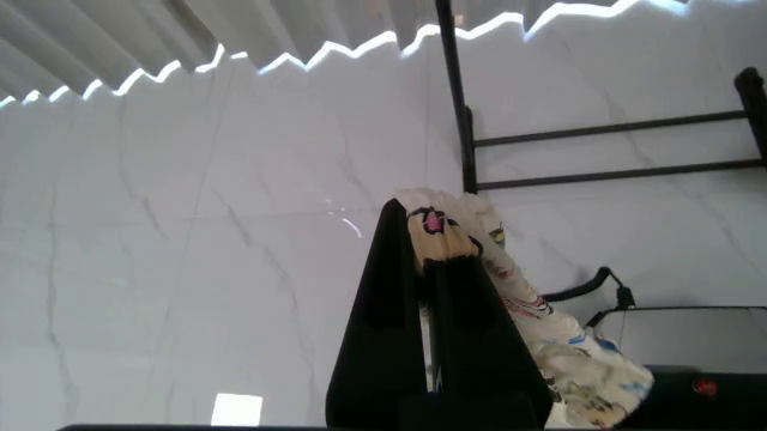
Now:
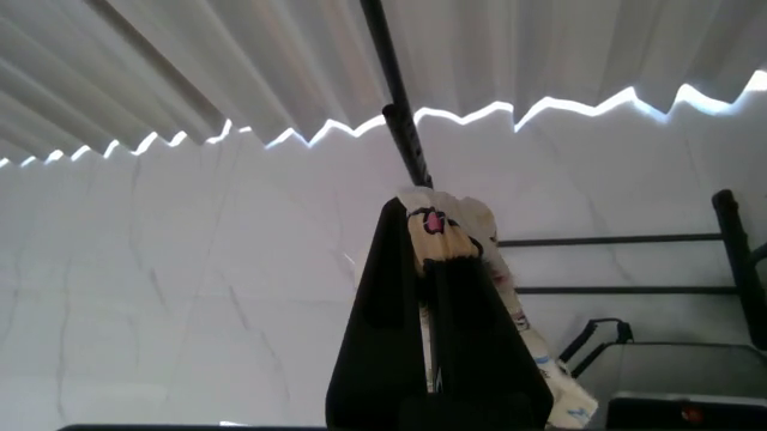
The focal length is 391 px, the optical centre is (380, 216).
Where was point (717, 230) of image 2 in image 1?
[740, 108]
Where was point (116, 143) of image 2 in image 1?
[97, 80]
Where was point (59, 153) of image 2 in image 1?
[36, 94]
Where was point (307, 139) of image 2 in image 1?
[304, 62]
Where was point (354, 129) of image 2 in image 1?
[353, 50]
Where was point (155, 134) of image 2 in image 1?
[141, 69]
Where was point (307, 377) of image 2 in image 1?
[316, 287]
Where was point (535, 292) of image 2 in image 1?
[553, 184]
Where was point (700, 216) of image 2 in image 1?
[722, 97]
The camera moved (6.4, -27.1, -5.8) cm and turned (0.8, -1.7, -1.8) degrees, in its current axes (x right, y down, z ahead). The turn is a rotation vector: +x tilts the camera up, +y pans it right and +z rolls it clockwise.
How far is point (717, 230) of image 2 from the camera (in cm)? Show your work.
Same point in image 1: (740, 108)
Lens distortion: small
Corrected for the turn = (740, 108) rotated by (-0.8, 1.7, 1.8) degrees = (764, 123)
Parallax in y = 123 − 230 = -107 px
Pixels from centre = 123 − 216 = -93 px
Depth = (focal length × move down − pixels from centre × move ahead) / parallax = (391 × (-27.1) − (-93) × (-5.8)) / (-107) = (-10596.1 − 539.4) / (-107) = -11135.5 / (-107) = 104.1 cm
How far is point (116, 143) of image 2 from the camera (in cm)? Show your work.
Same point in image 1: (97, 80)
Lens distortion: small
Corrected for the turn = (97, 80) rotated by (-0.8, 1.7, 1.8) degrees = (120, 80)
Parallax in y = 80 − 143 = -63 px
Pixels from centre = 80 − 216 = -136 px
Depth = (focal length × move down − pixels from centre × move ahead) / parallax = (391 × (-27.1) − (-136) × (-5.8)) / (-63) = (-10596.1 − 788.8) / (-63) = -11384.9 / (-63) = 180.7 cm
